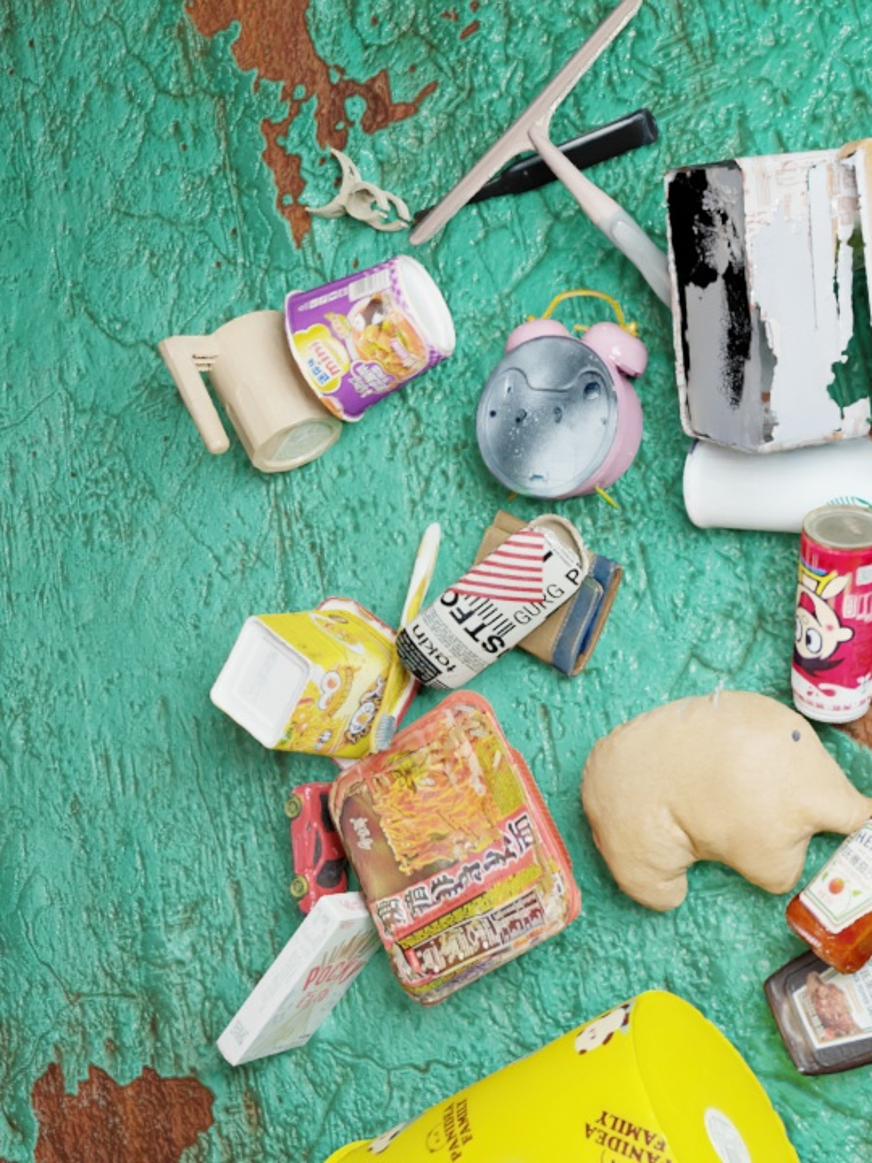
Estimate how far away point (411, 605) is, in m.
1.103
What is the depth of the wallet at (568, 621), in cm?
108.9
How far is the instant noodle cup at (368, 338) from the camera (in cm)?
113.9
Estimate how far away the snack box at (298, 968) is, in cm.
113.4
